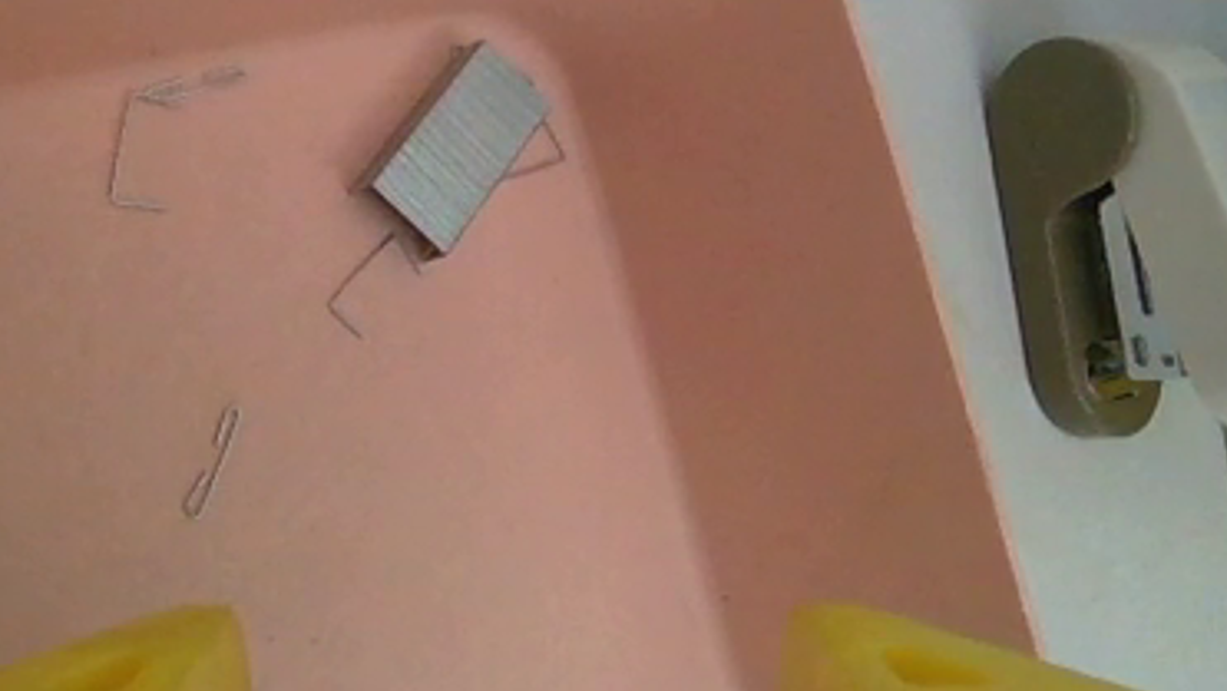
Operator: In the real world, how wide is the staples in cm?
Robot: approx. 1.3 cm
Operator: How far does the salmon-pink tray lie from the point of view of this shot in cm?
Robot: approx. 14.6 cm
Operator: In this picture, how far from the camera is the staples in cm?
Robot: approx. 15.6 cm
